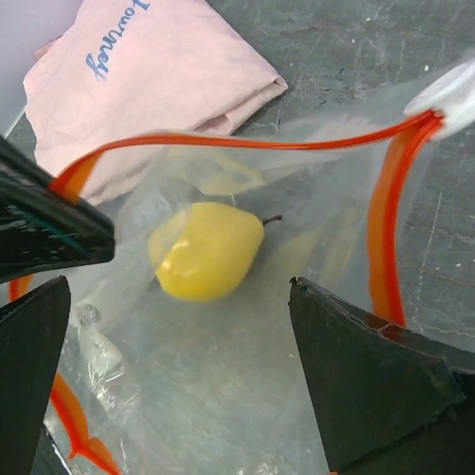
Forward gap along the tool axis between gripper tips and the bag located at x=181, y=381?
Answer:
Approx. 34 millimeters.
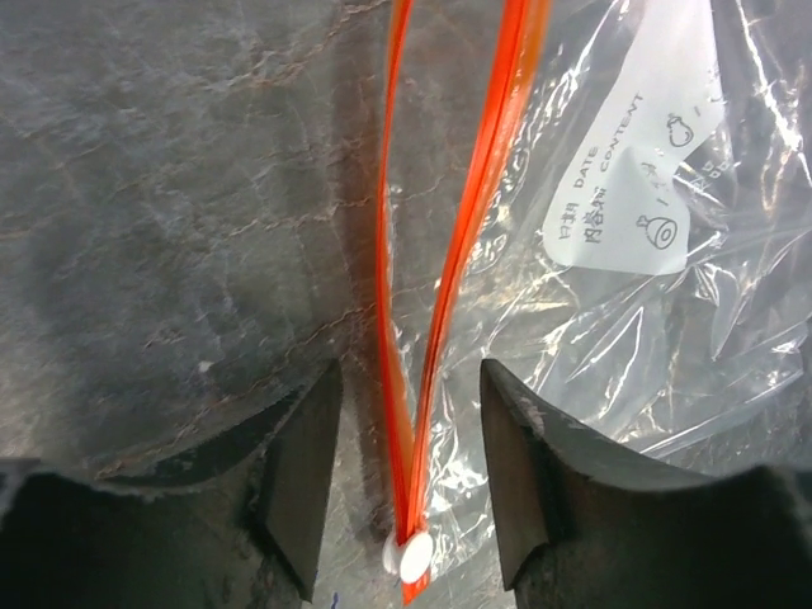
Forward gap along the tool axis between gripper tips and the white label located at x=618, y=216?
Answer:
Approx. 39 millimeters.
